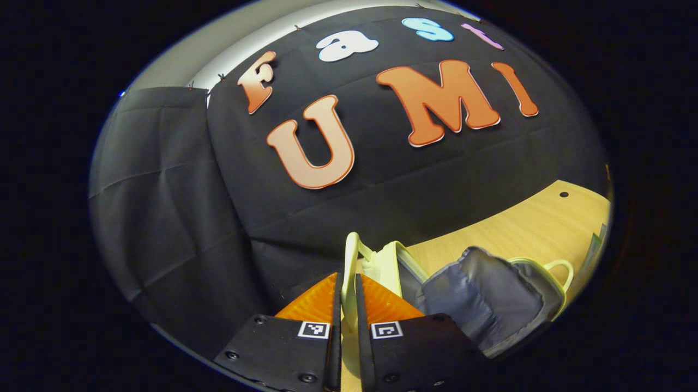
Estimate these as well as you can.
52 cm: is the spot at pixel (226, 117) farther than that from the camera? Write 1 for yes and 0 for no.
1
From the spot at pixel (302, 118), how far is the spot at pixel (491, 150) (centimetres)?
75.0 cm
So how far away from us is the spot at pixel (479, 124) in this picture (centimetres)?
45.4 cm
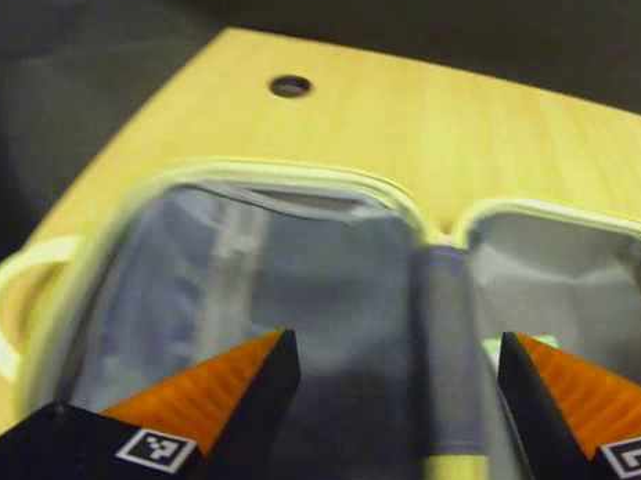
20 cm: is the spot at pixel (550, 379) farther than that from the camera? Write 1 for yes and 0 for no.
0
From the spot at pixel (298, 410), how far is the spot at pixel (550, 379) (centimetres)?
17.3 cm
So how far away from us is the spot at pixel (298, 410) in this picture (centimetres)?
24.7 cm
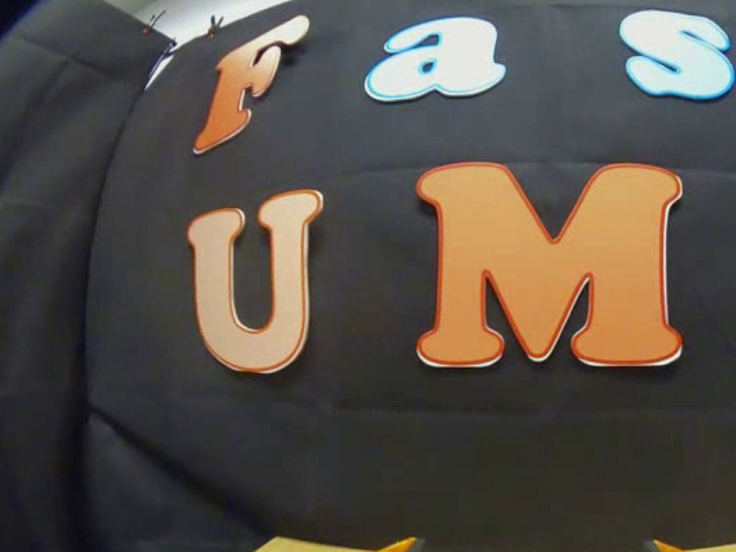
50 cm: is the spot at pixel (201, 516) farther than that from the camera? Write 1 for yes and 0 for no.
1
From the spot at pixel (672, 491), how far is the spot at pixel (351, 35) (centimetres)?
119.5 cm
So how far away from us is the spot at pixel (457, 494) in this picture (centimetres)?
66.3 cm
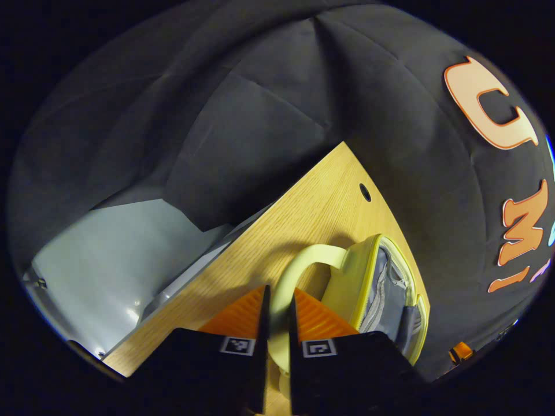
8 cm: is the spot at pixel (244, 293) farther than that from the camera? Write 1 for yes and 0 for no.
1
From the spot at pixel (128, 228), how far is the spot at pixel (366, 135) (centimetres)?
98.9 cm
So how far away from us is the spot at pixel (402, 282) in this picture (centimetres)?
26.7 cm
